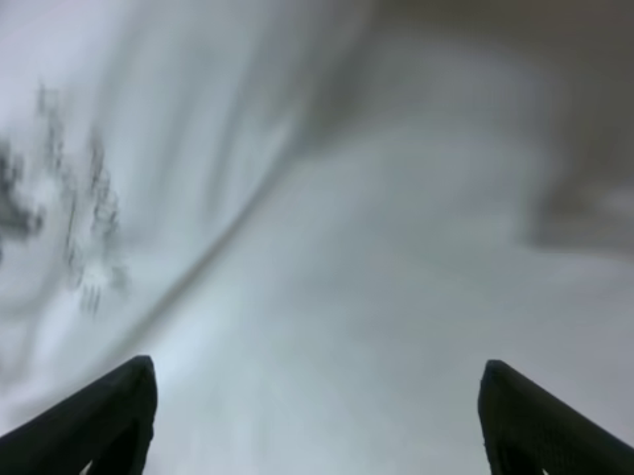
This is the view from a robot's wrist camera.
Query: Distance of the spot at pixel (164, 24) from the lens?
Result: It's 149 mm away.
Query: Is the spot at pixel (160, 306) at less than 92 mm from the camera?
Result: no
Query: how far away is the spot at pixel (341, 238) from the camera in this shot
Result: It's about 145 mm away.
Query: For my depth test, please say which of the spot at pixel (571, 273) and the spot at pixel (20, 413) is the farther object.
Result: The spot at pixel (20, 413), I'd say.
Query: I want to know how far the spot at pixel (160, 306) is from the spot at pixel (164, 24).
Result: Estimated: 123 mm.
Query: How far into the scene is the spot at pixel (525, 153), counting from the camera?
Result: Its depth is about 110 mm.
